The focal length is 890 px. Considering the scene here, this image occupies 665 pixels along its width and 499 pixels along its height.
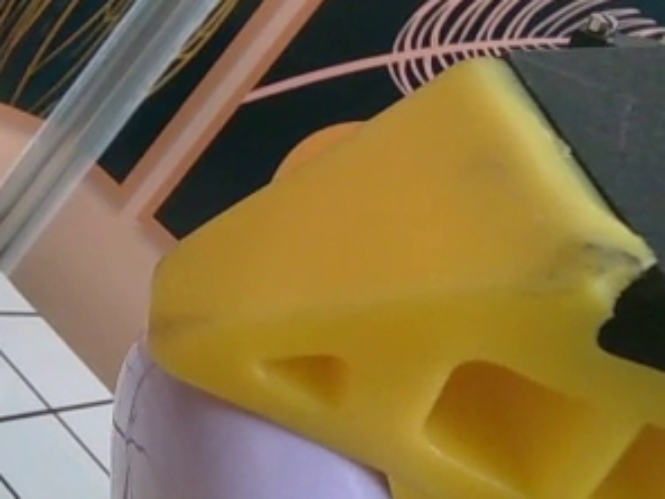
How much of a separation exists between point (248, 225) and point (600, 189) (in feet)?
0.093

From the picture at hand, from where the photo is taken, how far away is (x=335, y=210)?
7.3 cm

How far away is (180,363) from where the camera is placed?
70mm

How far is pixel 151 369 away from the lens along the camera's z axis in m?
0.075

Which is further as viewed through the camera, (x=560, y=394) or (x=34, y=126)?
(x=34, y=126)

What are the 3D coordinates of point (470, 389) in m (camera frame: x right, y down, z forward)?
(0.011, 0.011, 0.072)

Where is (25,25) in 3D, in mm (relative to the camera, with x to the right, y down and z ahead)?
(-236, -172, 666)

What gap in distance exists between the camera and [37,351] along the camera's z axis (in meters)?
0.648

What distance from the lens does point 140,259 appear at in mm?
772

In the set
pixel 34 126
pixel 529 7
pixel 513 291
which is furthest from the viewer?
pixel 34 126

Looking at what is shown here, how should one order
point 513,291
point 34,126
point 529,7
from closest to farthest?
point 513,291
point 529,7
point 34,126

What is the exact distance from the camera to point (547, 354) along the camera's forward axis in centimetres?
6.2

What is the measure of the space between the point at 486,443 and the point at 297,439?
0.015 m

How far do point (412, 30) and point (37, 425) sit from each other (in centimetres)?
42.2

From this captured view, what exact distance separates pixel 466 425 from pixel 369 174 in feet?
0.072

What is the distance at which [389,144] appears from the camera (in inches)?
3.05

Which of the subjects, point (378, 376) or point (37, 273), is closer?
point (378, 376)

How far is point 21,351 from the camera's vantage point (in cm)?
63.0

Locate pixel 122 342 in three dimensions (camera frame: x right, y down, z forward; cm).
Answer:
(-18.5, 8.2, 76.7)

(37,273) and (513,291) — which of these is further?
(37,273)

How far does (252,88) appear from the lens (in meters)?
0.760

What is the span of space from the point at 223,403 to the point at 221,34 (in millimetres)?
733
